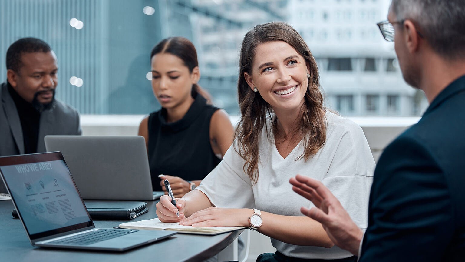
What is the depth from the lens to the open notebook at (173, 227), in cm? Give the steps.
Edge pixels: (115, 227), (245, 228)
Physical size parallel to the image plane ≈ 39.5 cm
Size in the image = √((245 - 115)² + (228 - 227)²) = 130 px
Focal length ≈ 440 px
Distance = focal length × physical size / size in the image = 440 × 39.5 / 130 = 133.7 cm
